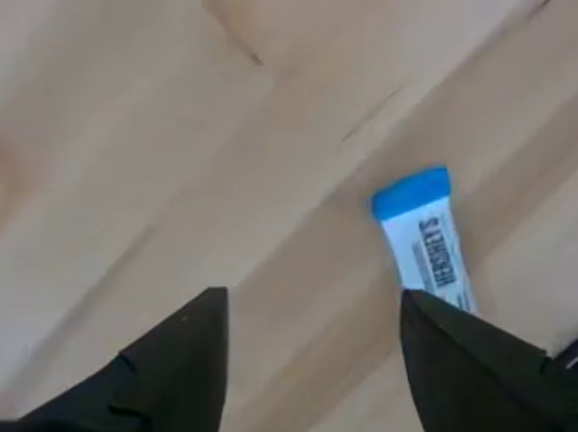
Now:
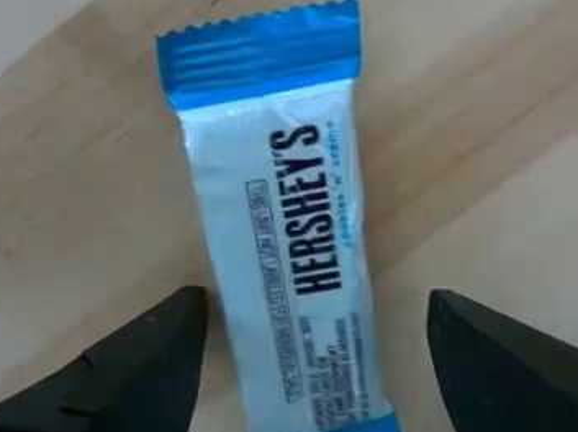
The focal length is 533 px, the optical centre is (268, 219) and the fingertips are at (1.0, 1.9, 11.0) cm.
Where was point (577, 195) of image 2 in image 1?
[560, 222]
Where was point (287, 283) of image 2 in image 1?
[433, 282]
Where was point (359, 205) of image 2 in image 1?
[458, 244]
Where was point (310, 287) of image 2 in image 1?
[442, 283]
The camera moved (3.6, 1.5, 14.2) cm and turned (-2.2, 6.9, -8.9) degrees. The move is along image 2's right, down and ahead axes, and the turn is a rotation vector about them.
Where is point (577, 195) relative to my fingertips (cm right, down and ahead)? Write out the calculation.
Same point in image 1: (560, 222)
Lens distortion: small
Corrected for the turn = (560, 222) rotated by (2.2, -6.9, 8.9) degrees = (479, 240)
Disparity in x = 479 − 577 = -98 px
Pixels from centre = 479 − 268 = 211 px
Depth = (focal length × move right − pixels from centre × move ahead) ÷ disparity = (533 × 3.6 − 211 × 14.2) ÷ (-98) = (1918.8 − 2996.2) ÷ (-98) = -1077.4 ÷ (-98) = 11.0 cm
Right of the camera = (x − centre x) × depth ÷ focal length = (577 − 268) × 11.0 ÷ 533 = 6.4 cm
Down from the camera = (y − centre y) × depth ÷ focal length = (195 − 219) × 11.0 ÷ 533 = -0.5 cm
From the fingertips = (right, down, depth) − fingertips = (6.4, -0.5, 11.0) − (1.0, 1.9, 11.0) = (5.4, -2.4, 0.0) cm
If I closed now, would that point be between the fingertips? no
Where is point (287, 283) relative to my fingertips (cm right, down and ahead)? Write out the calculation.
Same point in image 1: (433, 282)
Lens distortion: small
Corrected for the turn = (433, 282) rotated by (2.2, -6.9, 8.9) degrees = (355, 279)
Disparity in x = 355 − 287 = 68 px
Pixels from centre = 355 − 268 = 87 px
Depth = (focal length × move right − pixels from centre × move ahead) ÷ disparity = (533 × 3.6 − 87 × 14.2) ÷ 68 = (1918.8 − 1235.4) ÷ 68 = 683.4 ÷ 68 = 10.0 cm
Right of the camera = (x − centre x) × depth ÷ focal length = (287 − 268) × 10.0 ÷ 533 = 0.4 cm
Down from the camera = (y − centre y) × depth ÷ focal length = (283 − 219) × 10.0 ÷ 533 = 1.2 cm
From the fingertips = (right, down, depth) − fingertips = (0.4, 1.2, 10.0) − (1.0, 1.9, 11.0) = (-0.6, -0.7, -1.0) cm
If I closed now, would that point be between the fingertips? yes
